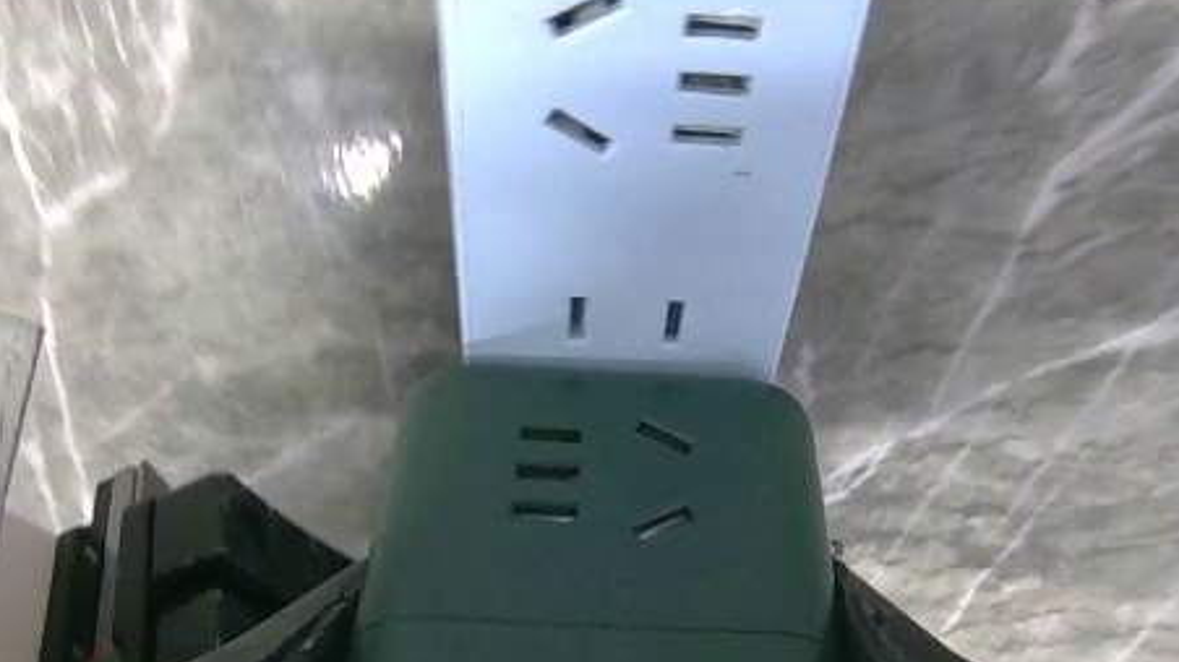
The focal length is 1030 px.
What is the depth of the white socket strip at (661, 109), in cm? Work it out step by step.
Actual span ~ 4.3 cm
Edges: (447, 109), (841, 109)
Apparent span = 841 - 447 = 394 px
Depth = focal length * actual span / apparent span = 1030 * 4.3 / 394 = 11.2 cm
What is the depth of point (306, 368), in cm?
22.6
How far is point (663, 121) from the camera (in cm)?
11.2
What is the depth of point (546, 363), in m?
0.14
